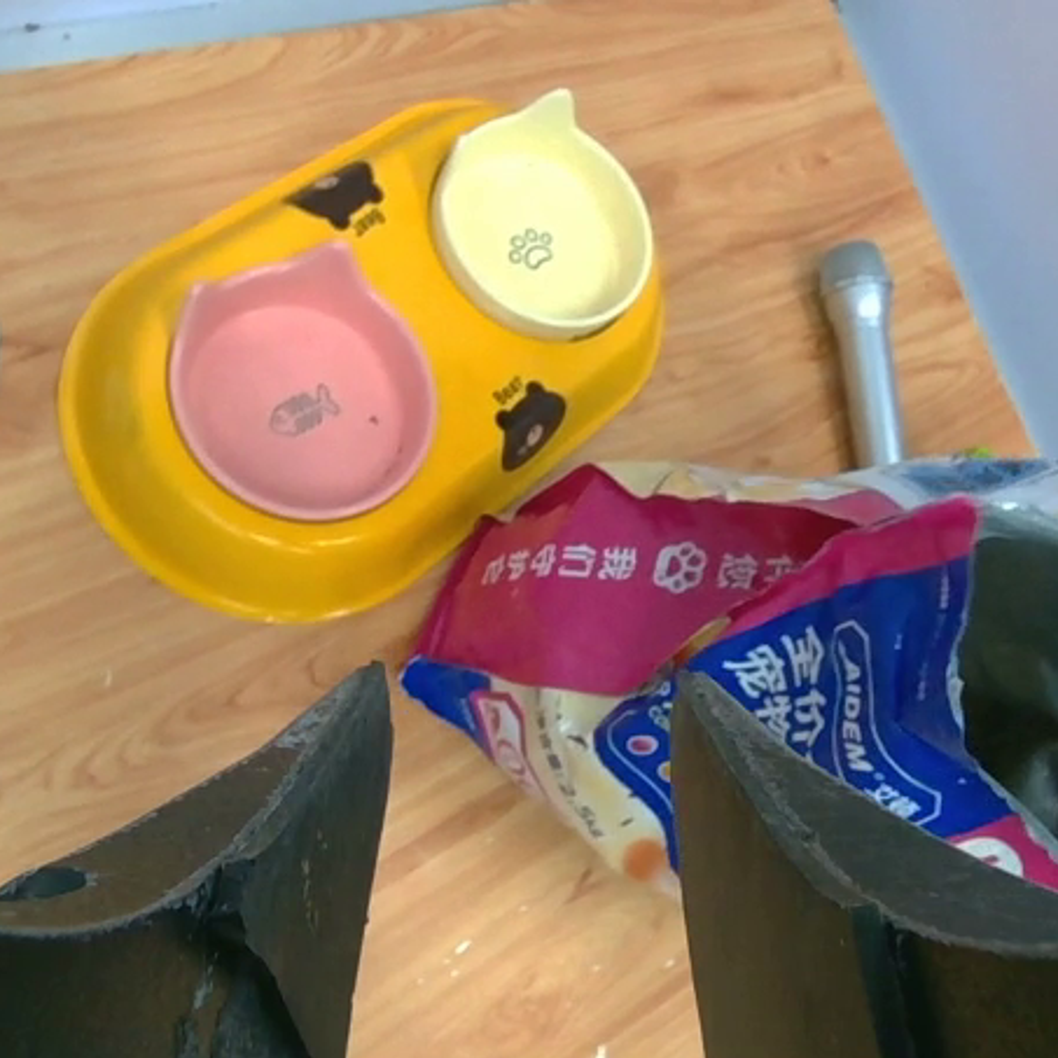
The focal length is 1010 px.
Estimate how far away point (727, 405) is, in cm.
65.8
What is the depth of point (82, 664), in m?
0.460
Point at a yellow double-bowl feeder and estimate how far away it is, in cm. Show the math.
Pixel: (351, 360)
Edge pixels: (99, 519), (648, 213)
Size in the image = √((648 - 99)² + (519 - 213)²) = 629 px
Real size ≈ 34.7 cm
Depth = focal length × real size / size in the image = 1010 × 34.7 / 629 = 55.7 cm
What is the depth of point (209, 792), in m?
0.094
